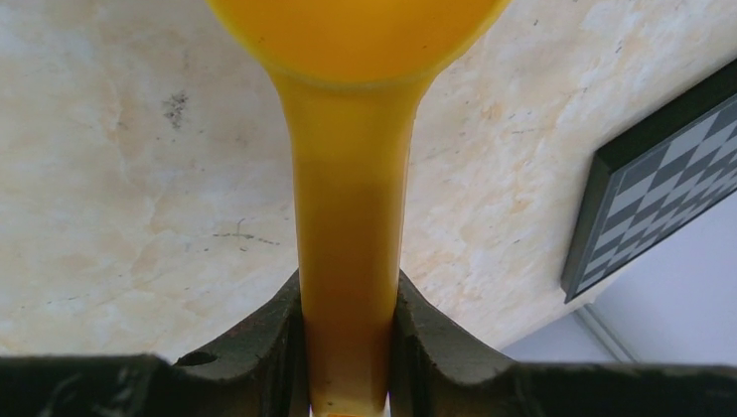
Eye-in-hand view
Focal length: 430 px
Operator: Figure out the depth difference between pixel [328, 377] and the closer pixel [437, 56]
(Unit: cm) No need to be exact. Spell it out.
Robot: Four centimetres
Operator: Which of pixel [541, 132] and pixel [706, 123] is the camera farther from?
Robot: Pixel [706, 123]
Operator: Compare the depth of pixel [667, 122] and pixel [670, 239]. Which is farther?
Robot: Pixel [670, 239]
Operator: How far into the scene is pixel [400, 327], counting from the camera (cm)? No need to be exact. Spell it out.
Robot: Ten centimetres
Operator: Estimate the distance that separates pixel [541, 132] and pixel [706, 123]. (Unit: cm) No need to be exact. Spell it out.
Robot: Fourteen centimetres
